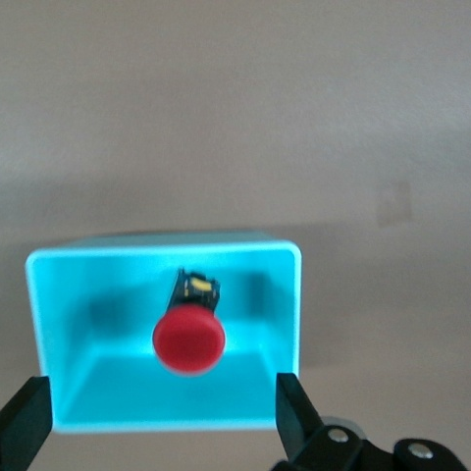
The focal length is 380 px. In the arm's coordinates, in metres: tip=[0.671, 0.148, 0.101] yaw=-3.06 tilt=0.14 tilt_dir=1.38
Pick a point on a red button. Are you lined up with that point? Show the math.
Red button: pixel (187, 341)
Going straight down, the gripper lands at: (172, 341)
Error right in the image ≈ 0.008 m
Error up in the image ≈ -0.001 m
Image right, in the arm's axes = (cos(yaw), sin(yaw)) = (cos(-3.06), sin(-3.06)) = (-0.997, -0.082)
Image up, in the arm's axes = (-sin(yaw), cos(yaw)) = (0.082, -0.997)
Move = error right × image right + error up × image up = 0.008 × (-0.997, -0.082) + (-0.001) × (0.082, -0.997) = (-0.008, 0.000) m
Target = tip + move = (0.671, 0.148) + (-0.008, 0.000) = (0.663, 0.148) m
Length of the move = √((-0.008)² + 0.000²) = 0.008 m
Lined up (within 0.02 m)? 0.008 < 0.02, so yes
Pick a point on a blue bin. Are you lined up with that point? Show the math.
Blue bin: pixel (46, 324)
Going straight down, the gripper lands at: (172, 341)
Error right in the image ≈ -0.073 m
Error up in the image ≈ 0.002 m
Image right, in the arm's axes = (cos(yaw), sin(yaw)) = (cos(-3.06), sin(-3.06)) = (-0.997, -0.082)
Image up, in the arm's axes = (-sin(yaw), cos(yaw)) = (0.082, -0.997)
Move = error right × image right + error up × image up = -0.073 × (-0.997, -0.082) + 0.002 × (0.082, -0.997) = (0.073, 0.004) m
Target = tip + move = (0.671, 0.148) + (0.073, 0.004) = (0.744, 0.152) m
Length of the move = √(0.073² + 0.004²) = 0.073 m
Lined up (within 0.02 m)? 0.073 ≥ 0.02, so no
